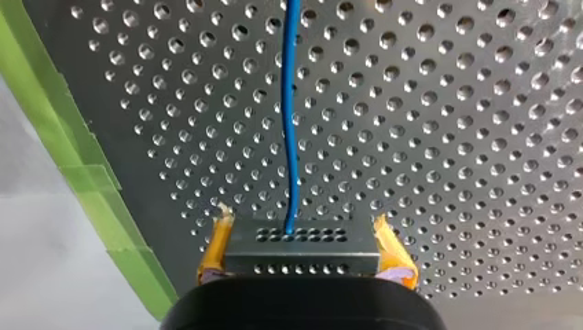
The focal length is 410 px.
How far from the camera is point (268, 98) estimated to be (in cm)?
26.0

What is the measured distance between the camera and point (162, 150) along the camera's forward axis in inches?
11.59

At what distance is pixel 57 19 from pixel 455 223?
0.294m

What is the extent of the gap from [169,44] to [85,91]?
0.233 feet

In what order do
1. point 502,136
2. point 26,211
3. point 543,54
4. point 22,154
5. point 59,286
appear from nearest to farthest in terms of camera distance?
point 543,54 → point 502,136 → point 22,154 → point 26,211 → point 59,286

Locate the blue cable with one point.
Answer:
(290, 124)

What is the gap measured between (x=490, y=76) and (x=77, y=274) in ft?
1.292

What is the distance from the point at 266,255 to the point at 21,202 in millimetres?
330

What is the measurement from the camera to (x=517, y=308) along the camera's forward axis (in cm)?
35.9

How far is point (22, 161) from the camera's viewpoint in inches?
12.63

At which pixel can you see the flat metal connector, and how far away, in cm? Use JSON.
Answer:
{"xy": [303, 250], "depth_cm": 11.0}

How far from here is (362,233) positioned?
0.118m

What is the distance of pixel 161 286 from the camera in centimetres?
39.8

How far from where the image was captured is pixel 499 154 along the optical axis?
26.7cm

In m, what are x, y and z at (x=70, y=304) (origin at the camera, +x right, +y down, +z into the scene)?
(-0.237, 0.136, 0.443)

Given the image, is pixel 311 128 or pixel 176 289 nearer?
pixel 311 128

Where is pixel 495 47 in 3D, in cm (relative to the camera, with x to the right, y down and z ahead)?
(11.0, -7.0, 22.6)

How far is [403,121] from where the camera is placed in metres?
0.260

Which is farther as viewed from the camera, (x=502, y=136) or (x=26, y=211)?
(x=26, y=211)
